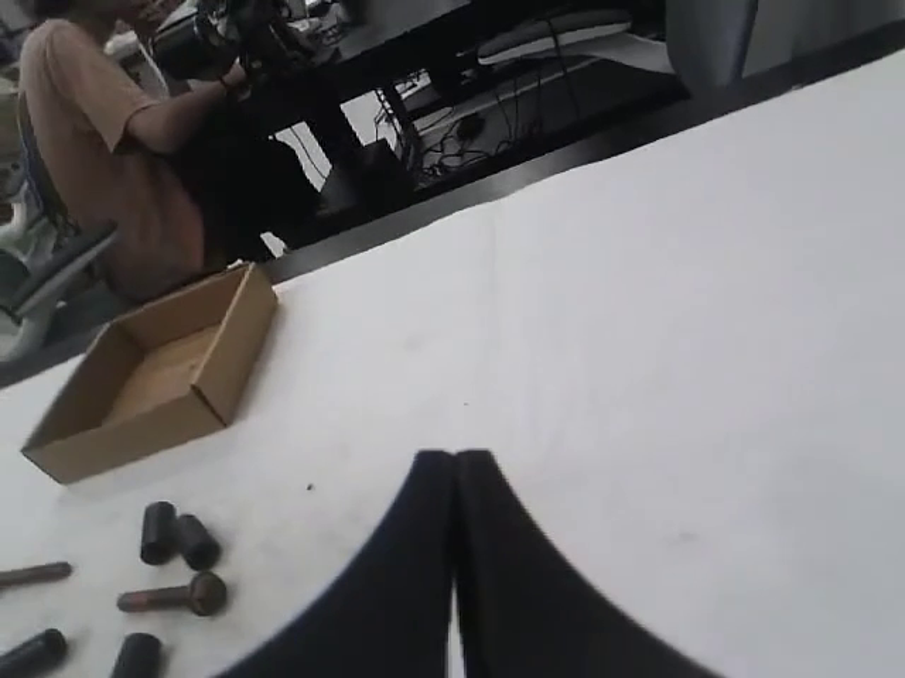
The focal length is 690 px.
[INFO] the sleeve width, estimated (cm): 11
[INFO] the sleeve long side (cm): 23
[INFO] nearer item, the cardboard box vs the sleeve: cardboard box
